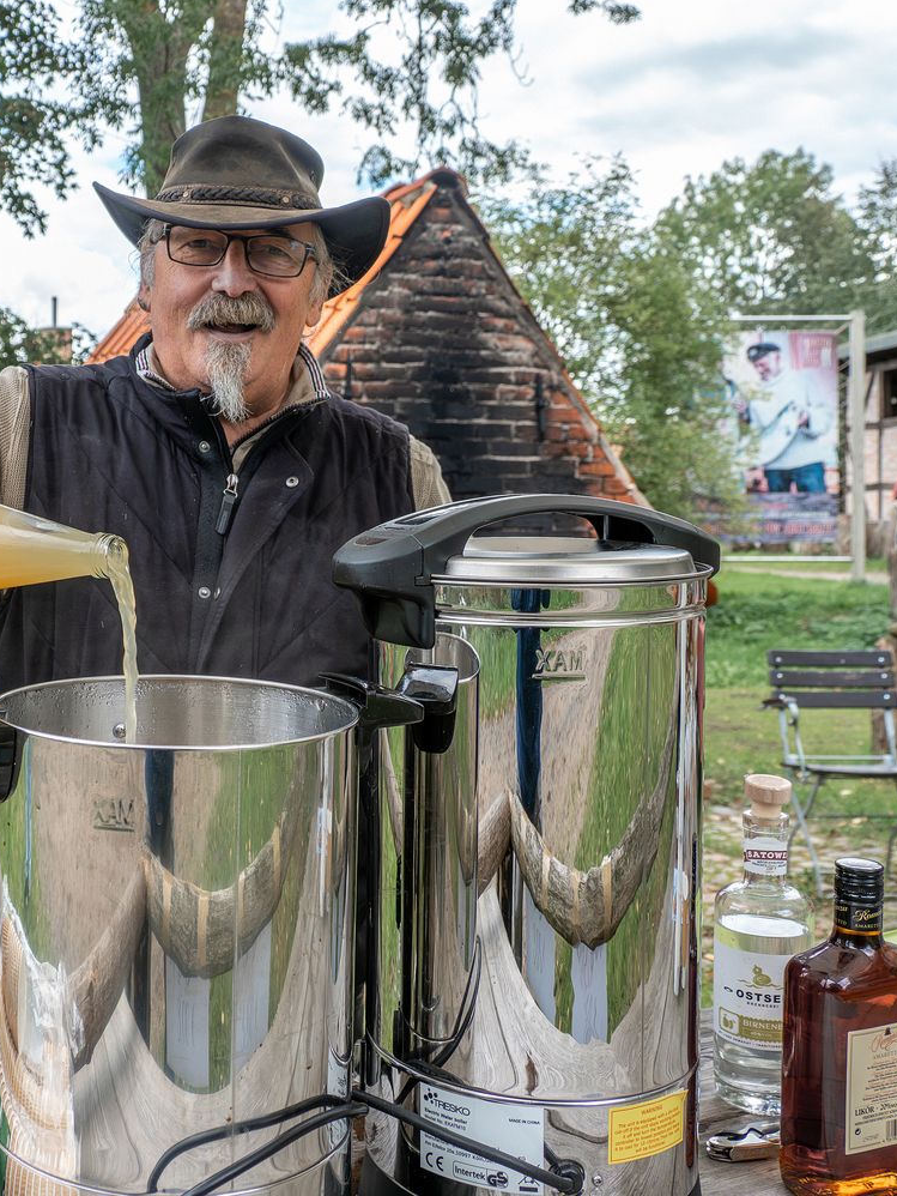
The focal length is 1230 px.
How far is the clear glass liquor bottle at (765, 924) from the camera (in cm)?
117.1
